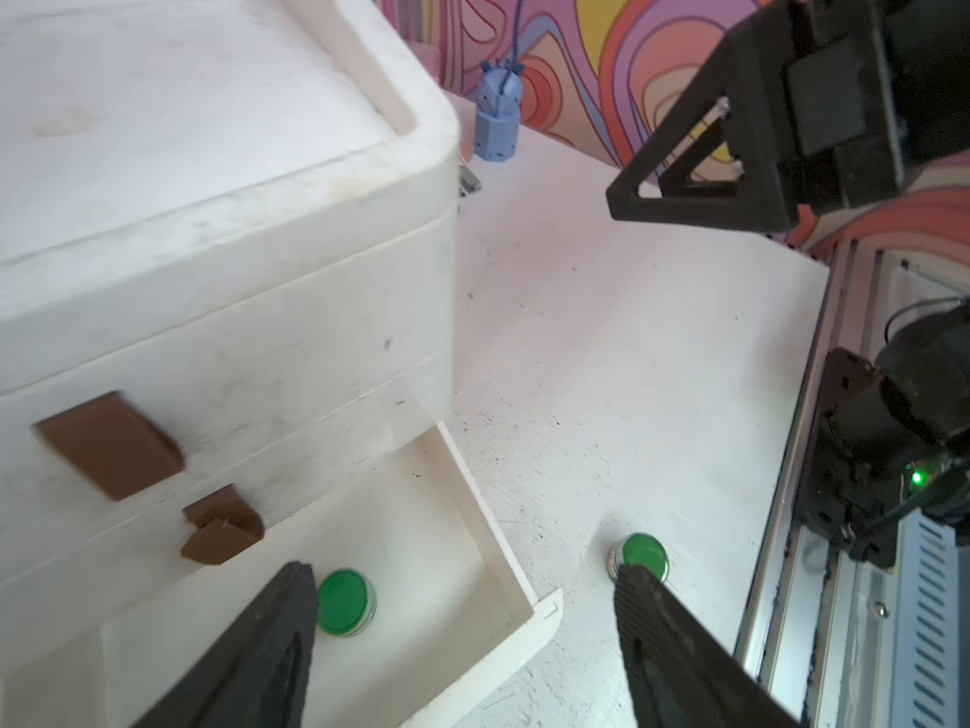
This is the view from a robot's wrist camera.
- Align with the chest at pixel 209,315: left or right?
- Left
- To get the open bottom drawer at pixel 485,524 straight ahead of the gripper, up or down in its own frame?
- Down
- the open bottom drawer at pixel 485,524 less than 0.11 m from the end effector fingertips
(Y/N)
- N
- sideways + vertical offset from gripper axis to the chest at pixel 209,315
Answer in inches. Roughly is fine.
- Left 3 in, up 2 in
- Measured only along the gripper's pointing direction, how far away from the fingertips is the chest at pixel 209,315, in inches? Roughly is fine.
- 2 in
